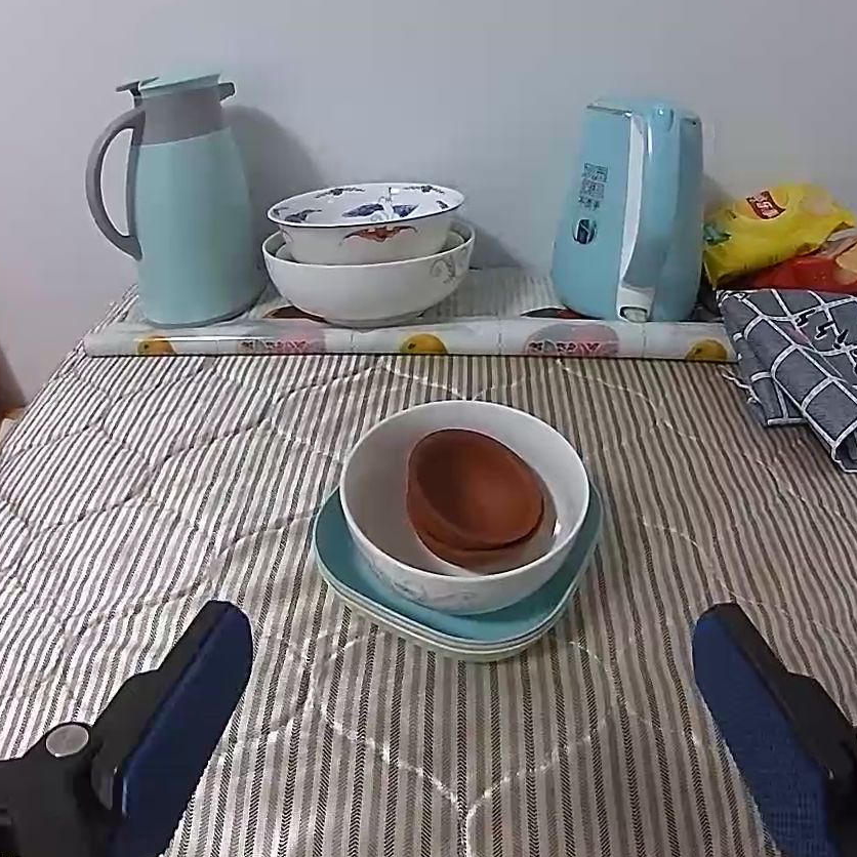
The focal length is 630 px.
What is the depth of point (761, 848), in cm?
22.5
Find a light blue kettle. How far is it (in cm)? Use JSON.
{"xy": [662, 182], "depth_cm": 43.6}
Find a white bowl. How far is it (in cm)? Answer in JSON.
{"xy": [377, 464], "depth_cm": 32.0}
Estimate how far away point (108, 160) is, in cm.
55.6
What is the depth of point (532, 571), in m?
0.273
